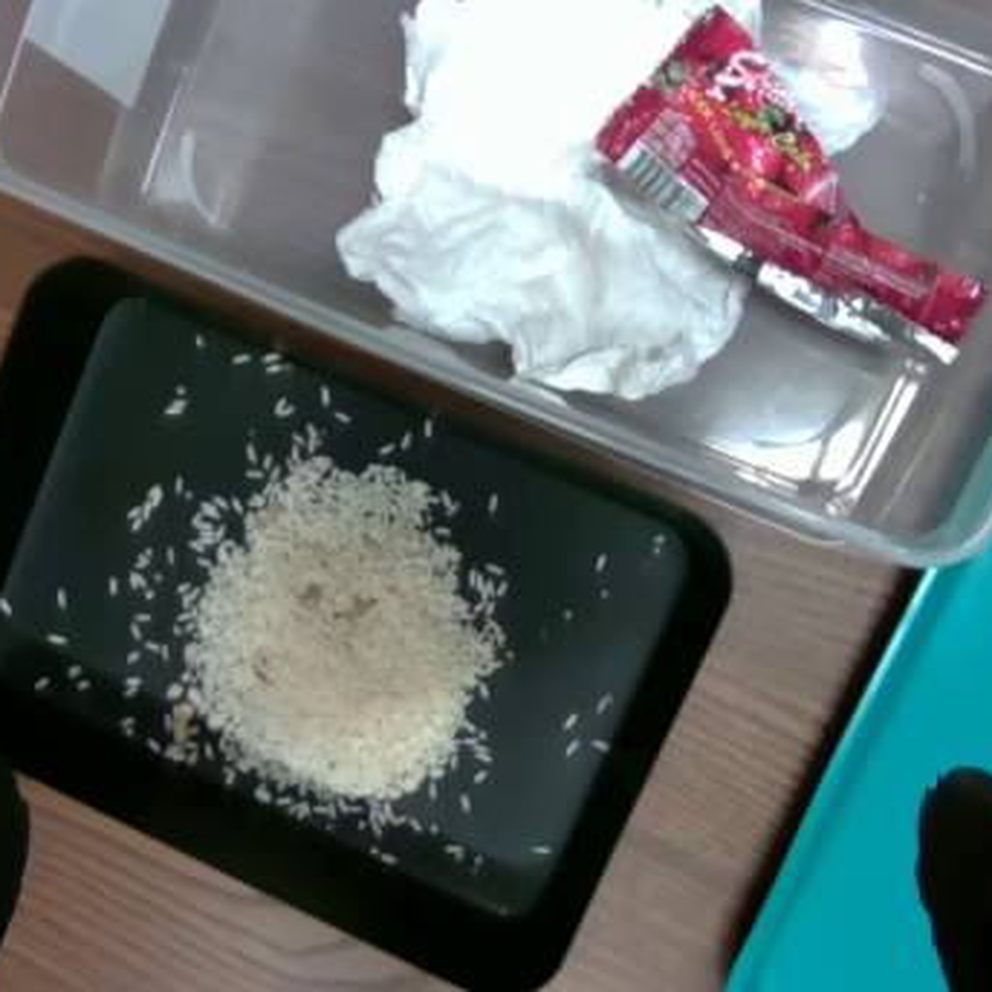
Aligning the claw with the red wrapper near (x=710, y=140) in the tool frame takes 0.077 m right and 0.035 m up.
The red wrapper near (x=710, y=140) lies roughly 0.273 m from the fingertips.
